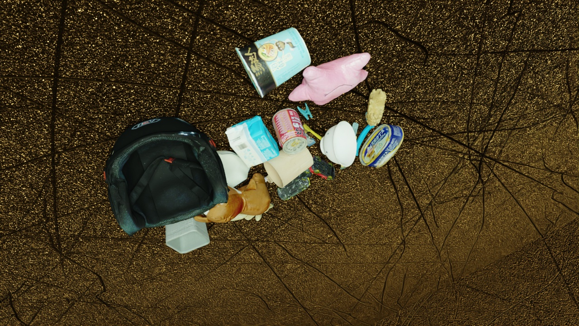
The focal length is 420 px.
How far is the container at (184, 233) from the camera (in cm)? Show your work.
Edge pixels: (165, 242), (207, 230)
Physical size across the line of sight: about 11.5 cm
Size in the image = sqrt((207 - 165)^2 + (242 - 230)^2) = 44 px
Distance = focal length * physical size / size in the image = 420 * 11.5 / 44 = 109.8 cm
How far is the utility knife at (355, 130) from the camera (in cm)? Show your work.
Edge pixels: (357, 122), (344, 168)
Physical size across the line of sight: about 13.7 cm
Size in the image = sqrt((357 - 344)^2 + (168 - 122)^2) = 48 px
Distance = focal length * physical size / size in the image = 420 * 13.7 / 48 = 119.9 cm
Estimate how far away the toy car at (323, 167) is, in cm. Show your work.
Edge pixels: (309, 167), (334, 178)
Physical size across the line of sight: about 7.8 cm
Size in the image = sqrt((334 - 309)^2 + (178 - 167)^2) = 27 px
Distance = focal length * physical size / size in the image = 420 * 7.8 / 27 = 121.3 cm
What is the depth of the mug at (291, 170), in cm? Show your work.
Edge pixels: (268, 181), (308, 150)
Physical size across the line of sight: about 13.5 cm
Size in the image = sqrt((308 - 268)^2 + (181 - 150)^2) = 51 px
Distance = focal length * physical size / size in the image = 420 * 13.5 / 51 = 111.2 cm
